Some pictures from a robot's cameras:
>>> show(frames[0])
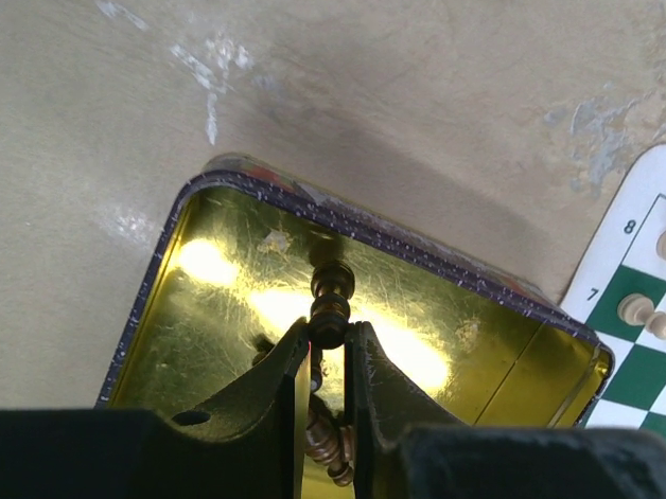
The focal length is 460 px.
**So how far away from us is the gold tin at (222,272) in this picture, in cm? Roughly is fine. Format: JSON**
{"value_cm": 19}

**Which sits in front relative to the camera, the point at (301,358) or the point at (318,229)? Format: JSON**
{"value": "point at (301,358)"}

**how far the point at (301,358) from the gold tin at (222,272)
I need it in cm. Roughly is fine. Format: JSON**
{"value_cm": 9}

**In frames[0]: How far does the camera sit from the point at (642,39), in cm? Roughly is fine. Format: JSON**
{"value_cm": 18}

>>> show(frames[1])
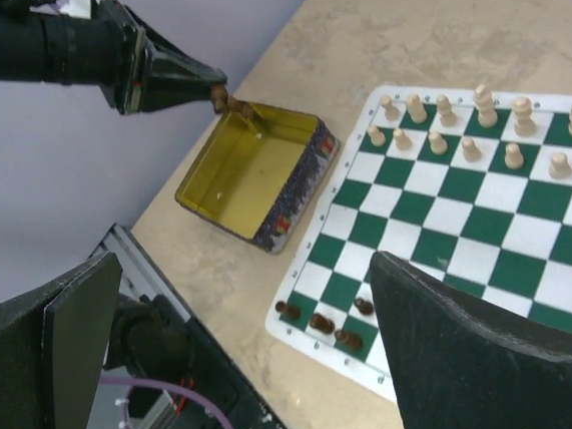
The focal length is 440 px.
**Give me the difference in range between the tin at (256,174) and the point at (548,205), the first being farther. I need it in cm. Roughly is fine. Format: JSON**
{"value_cm": 20}

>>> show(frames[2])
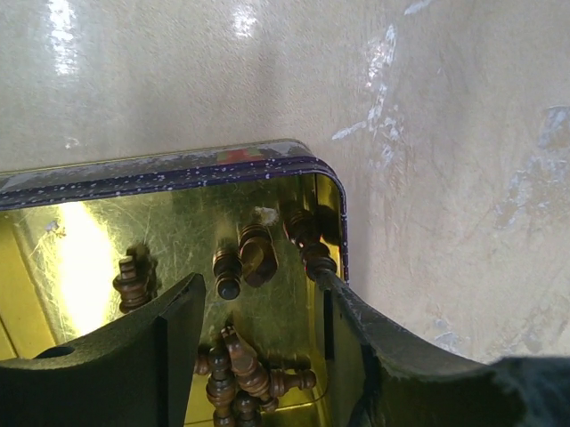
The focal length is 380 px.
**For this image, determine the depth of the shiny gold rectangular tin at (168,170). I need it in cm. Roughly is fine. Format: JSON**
{"value_cm": 14}

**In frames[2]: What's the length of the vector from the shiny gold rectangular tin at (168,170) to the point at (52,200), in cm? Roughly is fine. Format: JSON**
{"value_cm": 4}

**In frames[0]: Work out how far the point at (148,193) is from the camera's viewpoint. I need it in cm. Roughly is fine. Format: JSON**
{"value_cm": 18}

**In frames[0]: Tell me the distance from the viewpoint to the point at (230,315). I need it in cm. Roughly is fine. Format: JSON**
{"value_cm": 20}

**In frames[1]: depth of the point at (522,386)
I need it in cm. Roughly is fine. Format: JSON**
{"value_cm": 7}

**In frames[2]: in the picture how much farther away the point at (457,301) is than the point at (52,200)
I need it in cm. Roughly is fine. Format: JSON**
{"value_cm": 11}

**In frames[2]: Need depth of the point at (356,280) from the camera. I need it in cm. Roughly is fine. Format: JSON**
{"value_cm": 22}

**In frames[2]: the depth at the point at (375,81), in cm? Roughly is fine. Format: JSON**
{"value_cm": 18}

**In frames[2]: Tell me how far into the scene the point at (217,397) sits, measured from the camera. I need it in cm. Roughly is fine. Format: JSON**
{"value_cm": 21}

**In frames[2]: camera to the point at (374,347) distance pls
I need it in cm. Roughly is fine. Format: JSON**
{"value_cm": 8}

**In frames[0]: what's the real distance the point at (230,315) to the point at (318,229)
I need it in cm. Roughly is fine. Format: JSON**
{"value_cm": 5}

